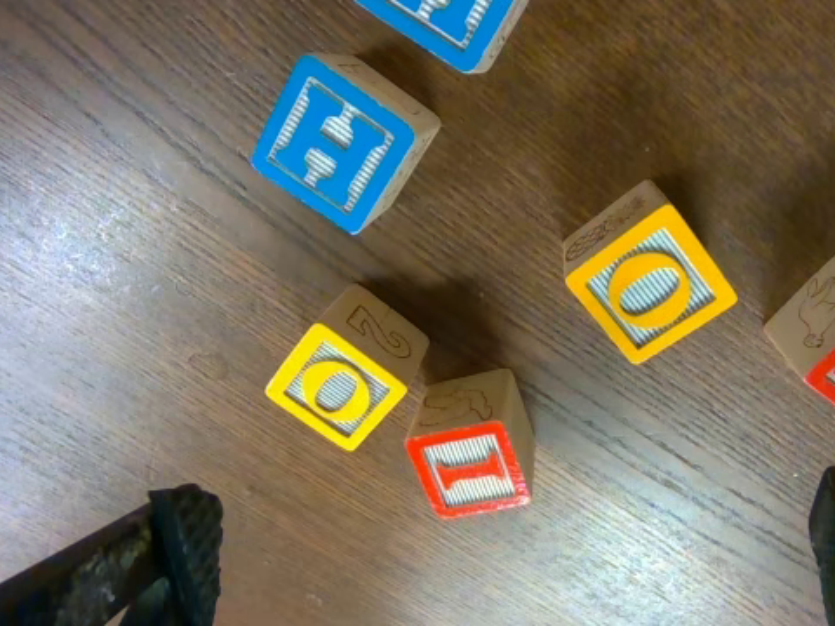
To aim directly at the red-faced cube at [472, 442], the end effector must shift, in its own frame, down.
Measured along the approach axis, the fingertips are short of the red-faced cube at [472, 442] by 5.3 centimeters.
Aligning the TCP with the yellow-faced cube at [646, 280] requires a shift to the right.
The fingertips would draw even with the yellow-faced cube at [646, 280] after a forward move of 5.2 centimeters.
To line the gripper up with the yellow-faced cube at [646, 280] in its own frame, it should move 3.5 centimeters to the right and 2.1 centimeters up.
